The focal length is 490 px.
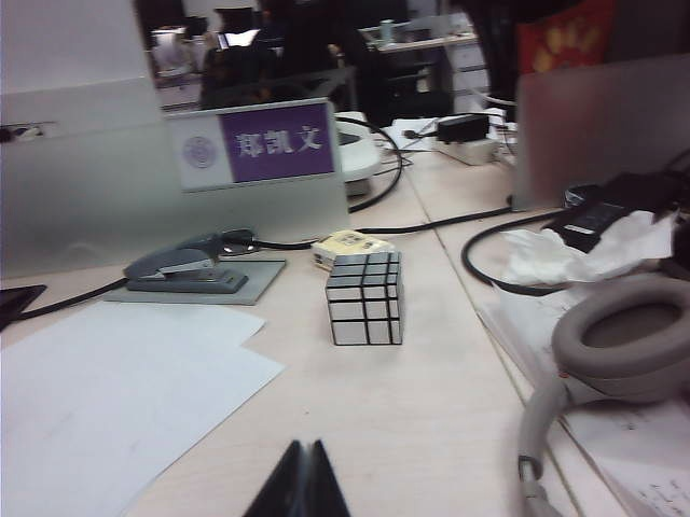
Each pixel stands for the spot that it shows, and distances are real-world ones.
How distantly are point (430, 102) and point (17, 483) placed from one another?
137.01 inches

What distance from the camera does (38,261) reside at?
2.067 feet

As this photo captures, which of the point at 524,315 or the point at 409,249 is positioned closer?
the point at 524,315

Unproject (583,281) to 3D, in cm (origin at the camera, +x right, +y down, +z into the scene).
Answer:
(20.2, 2.1, 42.7)

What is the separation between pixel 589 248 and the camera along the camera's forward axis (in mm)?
468

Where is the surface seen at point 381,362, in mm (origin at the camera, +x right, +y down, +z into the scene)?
(24, 83, 385)

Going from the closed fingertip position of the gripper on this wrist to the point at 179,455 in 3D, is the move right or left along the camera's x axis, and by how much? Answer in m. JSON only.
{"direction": "left", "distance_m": 0.104}

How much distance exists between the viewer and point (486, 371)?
361 millimetres

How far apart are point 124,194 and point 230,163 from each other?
0.137 meters

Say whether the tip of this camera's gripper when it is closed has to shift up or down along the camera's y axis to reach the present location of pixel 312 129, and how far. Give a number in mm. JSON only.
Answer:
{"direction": "up", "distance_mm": 181}

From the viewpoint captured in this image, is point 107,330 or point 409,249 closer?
point 107,330

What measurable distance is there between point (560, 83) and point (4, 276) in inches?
28.39

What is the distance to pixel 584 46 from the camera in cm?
58.4

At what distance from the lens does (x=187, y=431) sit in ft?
1.126

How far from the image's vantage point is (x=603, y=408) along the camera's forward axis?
306mm

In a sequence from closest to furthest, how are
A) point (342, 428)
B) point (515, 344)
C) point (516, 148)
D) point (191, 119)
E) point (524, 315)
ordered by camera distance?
point (342, 428)
point (515, 344)
point (524, 315)
point (191, 119)
point (516, 148)

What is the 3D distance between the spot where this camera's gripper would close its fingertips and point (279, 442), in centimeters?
24.7

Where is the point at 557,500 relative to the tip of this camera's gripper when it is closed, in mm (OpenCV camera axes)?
(118, 92, 165)

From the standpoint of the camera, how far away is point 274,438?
12.88 inches

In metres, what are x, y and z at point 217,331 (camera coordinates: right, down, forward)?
(-0.124, 0.069, 0.456)

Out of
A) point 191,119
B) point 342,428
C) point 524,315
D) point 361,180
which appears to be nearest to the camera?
point 342,428

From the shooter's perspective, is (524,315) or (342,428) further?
(524,315)

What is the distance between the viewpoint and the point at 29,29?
0.640 metres

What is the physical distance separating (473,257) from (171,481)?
13.92 inches

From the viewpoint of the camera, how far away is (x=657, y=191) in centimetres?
53.8

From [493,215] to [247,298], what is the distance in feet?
1.058

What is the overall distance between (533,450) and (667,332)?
10.6 cm
